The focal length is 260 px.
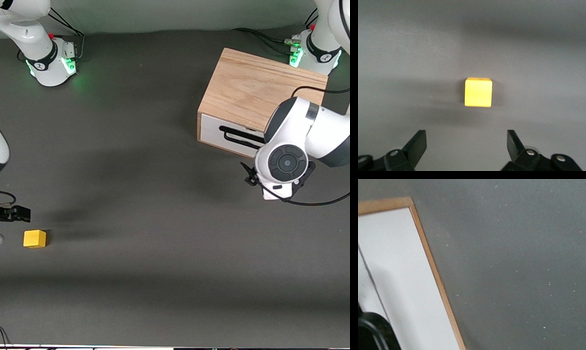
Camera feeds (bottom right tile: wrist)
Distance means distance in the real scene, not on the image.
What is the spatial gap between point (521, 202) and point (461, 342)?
0.641 ft

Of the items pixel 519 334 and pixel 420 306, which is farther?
pixel 519 334

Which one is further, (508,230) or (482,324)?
(482,324)

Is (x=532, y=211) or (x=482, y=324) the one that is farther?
(x=482, y=324)

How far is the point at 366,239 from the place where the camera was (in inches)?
9.02

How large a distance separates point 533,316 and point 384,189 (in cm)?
24.4

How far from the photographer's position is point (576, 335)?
30.7 centimetres

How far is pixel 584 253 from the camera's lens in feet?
0.91

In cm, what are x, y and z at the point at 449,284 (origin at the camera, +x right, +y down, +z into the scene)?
(-2.9, 2.6, 33.7)

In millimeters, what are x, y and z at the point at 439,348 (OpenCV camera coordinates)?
(-37, 98, 296)

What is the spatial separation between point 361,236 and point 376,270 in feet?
0.11

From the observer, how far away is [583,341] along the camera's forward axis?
30.7 centimetres

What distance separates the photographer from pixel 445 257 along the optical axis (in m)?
0.33

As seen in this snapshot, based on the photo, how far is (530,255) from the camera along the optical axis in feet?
0.97

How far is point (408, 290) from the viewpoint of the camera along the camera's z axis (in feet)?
0.88

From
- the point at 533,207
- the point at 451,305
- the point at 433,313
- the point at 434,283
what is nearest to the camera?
the point at 533,207

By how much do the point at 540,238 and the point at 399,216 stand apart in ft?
0.51

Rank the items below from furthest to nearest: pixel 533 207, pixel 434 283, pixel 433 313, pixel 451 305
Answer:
1. pixel 451 305
2. pixel 434 283
3. pixel 433 313
4. pixel 533 207

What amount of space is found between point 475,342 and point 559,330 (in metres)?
0.11

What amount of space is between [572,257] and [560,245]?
18mm

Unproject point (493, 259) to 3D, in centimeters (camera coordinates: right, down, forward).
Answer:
(2.5, -0.5, 31.0)

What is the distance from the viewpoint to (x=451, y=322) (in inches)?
13.27

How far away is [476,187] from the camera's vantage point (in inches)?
11.49
